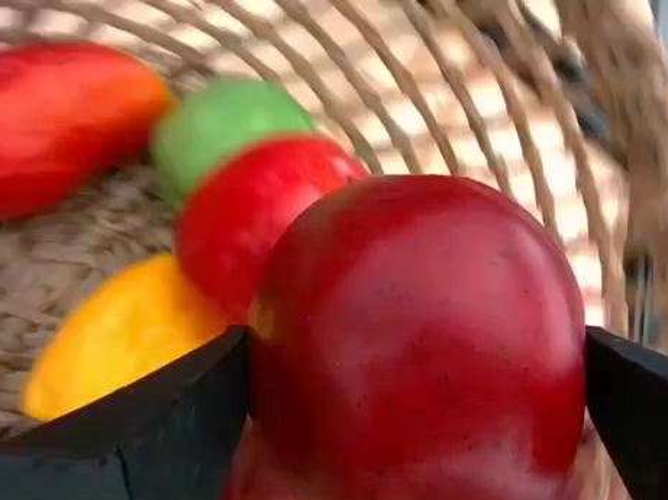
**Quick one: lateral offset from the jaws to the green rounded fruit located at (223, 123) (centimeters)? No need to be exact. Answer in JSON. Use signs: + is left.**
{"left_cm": 8}

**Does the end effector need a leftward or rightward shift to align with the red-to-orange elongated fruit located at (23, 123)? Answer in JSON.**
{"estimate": "left"}

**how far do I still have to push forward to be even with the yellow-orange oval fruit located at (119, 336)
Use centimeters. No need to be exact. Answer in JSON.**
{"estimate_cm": 5}

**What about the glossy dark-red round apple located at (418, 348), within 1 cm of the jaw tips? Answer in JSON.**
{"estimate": false}

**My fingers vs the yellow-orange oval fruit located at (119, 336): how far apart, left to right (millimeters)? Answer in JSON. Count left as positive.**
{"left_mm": 105}

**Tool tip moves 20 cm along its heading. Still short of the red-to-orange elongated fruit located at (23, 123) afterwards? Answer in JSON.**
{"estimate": false}

